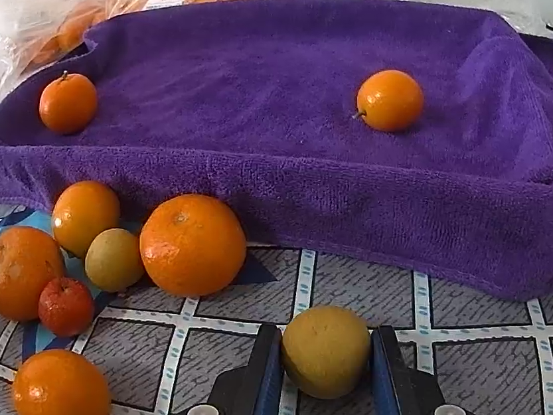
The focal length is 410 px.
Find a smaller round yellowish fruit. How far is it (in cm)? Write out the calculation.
Pixel: (326, 340)
Endpoints: (326, 306), (326, 398)
Apparent size = 398 − 306 = 92 px
True size ≈ 2.6 cm
Depth = focal length × true size ÷ apparent size = 410 × 2.6 ÷ 92 = 11.6 cm
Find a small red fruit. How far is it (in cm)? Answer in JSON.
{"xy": [65, 304], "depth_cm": 12.8}
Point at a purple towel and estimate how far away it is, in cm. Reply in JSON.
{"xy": [231, 100], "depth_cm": 23.3}
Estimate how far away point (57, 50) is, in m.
0.351
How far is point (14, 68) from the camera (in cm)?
27.0
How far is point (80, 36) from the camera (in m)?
0.360
